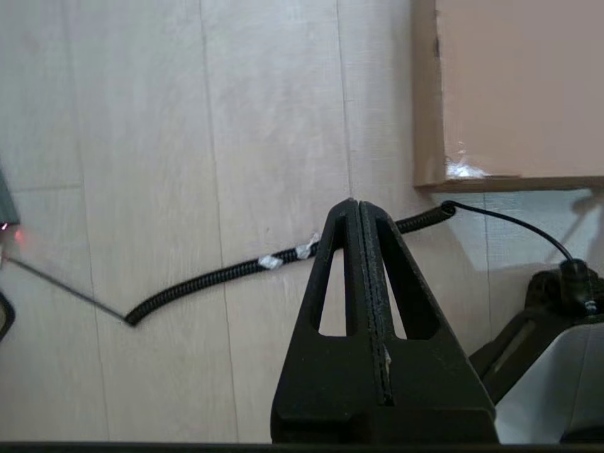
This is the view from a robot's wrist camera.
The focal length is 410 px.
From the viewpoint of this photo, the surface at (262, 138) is 25.9 inches away.
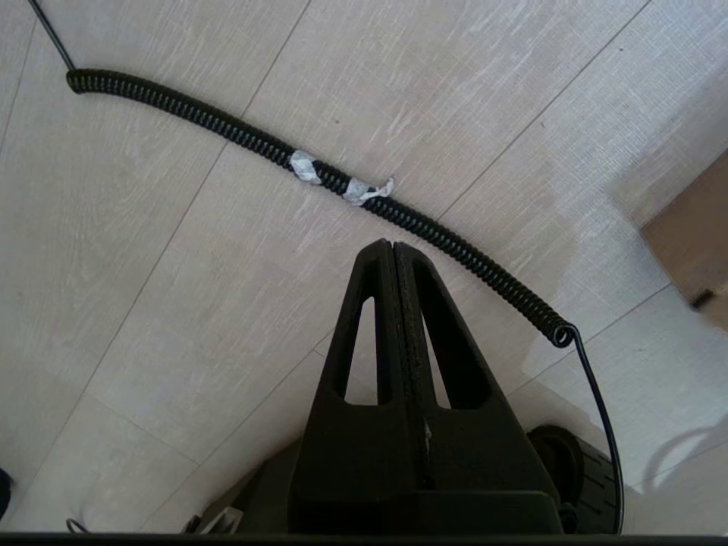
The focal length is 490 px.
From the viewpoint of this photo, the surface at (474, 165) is 16.8 inches away.
